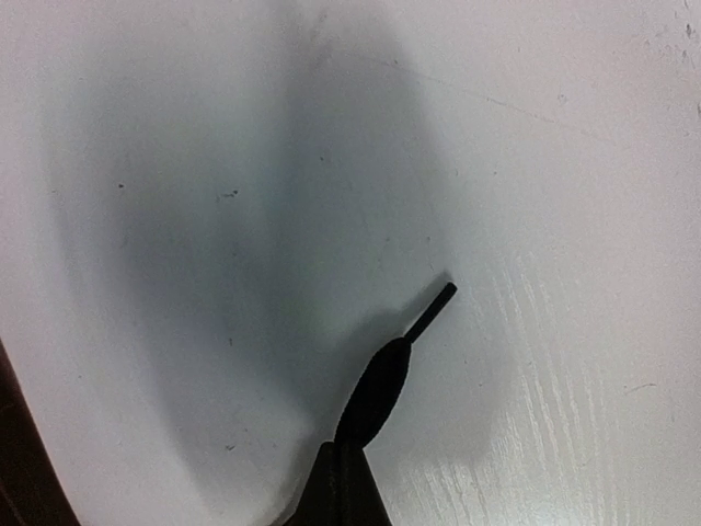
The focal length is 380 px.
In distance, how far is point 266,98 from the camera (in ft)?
0.32

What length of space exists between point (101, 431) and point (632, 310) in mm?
186

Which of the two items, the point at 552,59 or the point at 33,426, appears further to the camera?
the point at 33,426

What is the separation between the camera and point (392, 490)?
0.331ft

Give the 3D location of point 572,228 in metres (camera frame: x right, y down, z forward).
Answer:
(0.063, -0.010, 0.090)

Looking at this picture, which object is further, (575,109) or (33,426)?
(33,426)

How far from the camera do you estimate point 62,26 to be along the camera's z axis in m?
0.11

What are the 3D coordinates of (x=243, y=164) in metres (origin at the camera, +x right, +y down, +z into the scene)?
(-0.027, -0.027, 0.100)

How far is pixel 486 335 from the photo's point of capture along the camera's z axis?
0.10 m

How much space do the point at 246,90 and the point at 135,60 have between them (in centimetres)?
4.7

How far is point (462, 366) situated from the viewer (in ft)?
0.31

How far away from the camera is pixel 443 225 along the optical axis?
0.09m

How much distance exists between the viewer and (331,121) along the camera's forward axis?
9.6 cm

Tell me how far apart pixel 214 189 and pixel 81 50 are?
0.09 metres

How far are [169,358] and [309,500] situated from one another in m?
0.07

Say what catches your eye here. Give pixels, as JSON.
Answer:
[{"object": "flat lace", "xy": [382, 388]}]

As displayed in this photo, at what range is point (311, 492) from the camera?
0.224 ft

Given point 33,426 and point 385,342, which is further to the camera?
point 33,426
